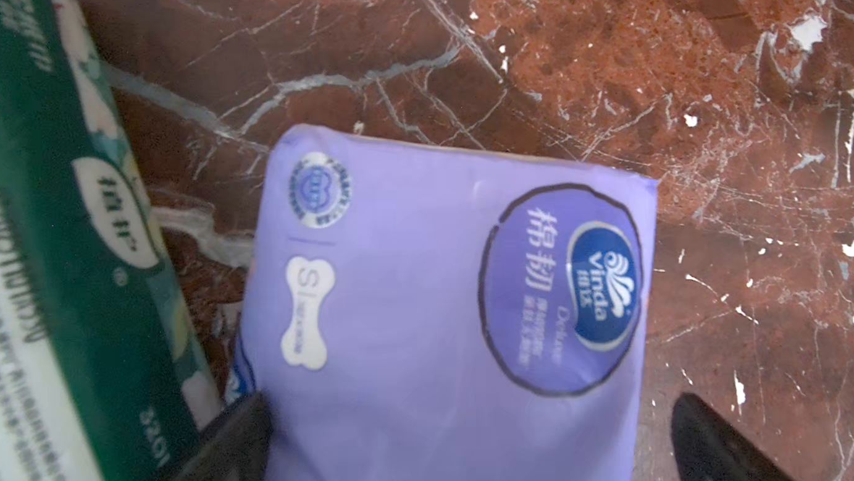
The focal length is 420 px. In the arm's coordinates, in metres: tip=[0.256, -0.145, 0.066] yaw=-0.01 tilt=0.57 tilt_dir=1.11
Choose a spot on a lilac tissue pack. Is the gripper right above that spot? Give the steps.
Lilac tissue pack: pixel (447, 301)
Where the gripper would land: (474, 417)
Gap right in the picture ≈ -0.007 m
Gap up in the picture ≈ 0.026 m
Picture right, in the arm's axes = (cos(yaw), sin(yaw)) = (cos(-0.01), sin(-0.01)) = (1.000, -0.010)
Picture up, in the arm's axes = (-sin(yaw), cos(yaw)) = (0.010, 1.000)
Move = gap right × picture right + gap up × picture up = -0.007 × (1.000, -0.010) + 0.026 × (0.010, 1.000) = (-0.007, 0.026) m
Target = tip + move = (0.256, -0.145) + (-0.007, 0.026) = (0.249, -0.119) m
Distance to move = √((-0.007)² + 0.026²) = 0.027 m
Lined up (within 0.02 m)? 0.027 ≥ 0.02, so no
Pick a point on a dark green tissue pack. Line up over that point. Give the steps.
Dark green tissue pack: pixel (12, 173)
Where the gripper would land: (474, 417)
Gap right in the picture ≈ -0.090 m
Gap up in the picture ≈ 0.051 m
Picture right, in the arm's axes = (cos(yaw), sin(yaw)) = (cos(-0.01), sin(-0.01)) = (1.000, -0.010)
Picture up, in the arm's axes = (-sin(yaw), cos(yaw)) = (0.010, 1.000)
Move = gap right × picture right + gap up × picture up = -0.090 × (1.000, -0.010) + 0.051 × (0.010, 1.000) = (-0.089, 0.052) m
Target = tip + move = (0.256, -0.145) + (-0.089, 0.052) = (0.167, -0.093) m
Distance to move = √((-0.089)² + 0.052²) = 0.103 m
Lined up before the move (within 0.02 m)? 0.103 ≥ 0.02, so no
